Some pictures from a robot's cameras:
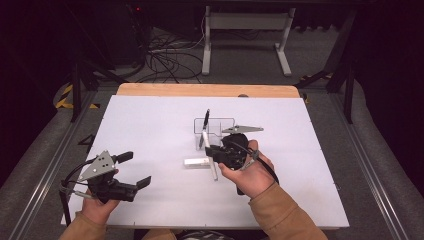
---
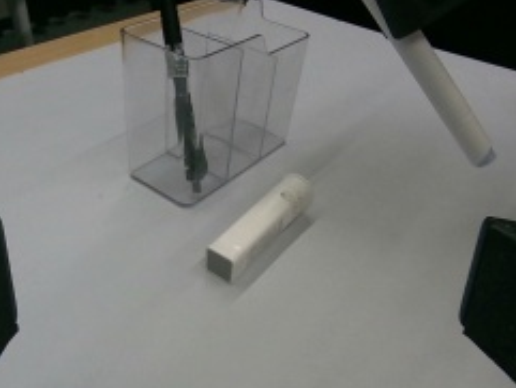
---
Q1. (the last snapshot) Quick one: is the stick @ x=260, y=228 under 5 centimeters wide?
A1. yes

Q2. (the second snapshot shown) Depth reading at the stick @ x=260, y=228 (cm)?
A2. 27.2 centimeters

